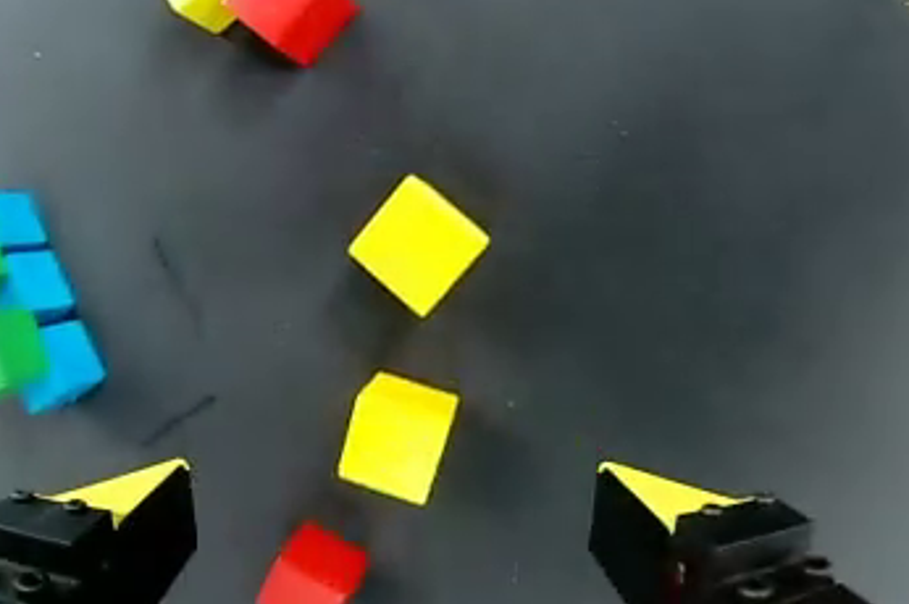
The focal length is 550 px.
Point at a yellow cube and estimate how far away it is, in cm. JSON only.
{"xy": [398, 437], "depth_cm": 16.6}
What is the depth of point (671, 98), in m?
0.166
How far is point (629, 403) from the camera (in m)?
0.176
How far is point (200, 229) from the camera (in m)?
0.210
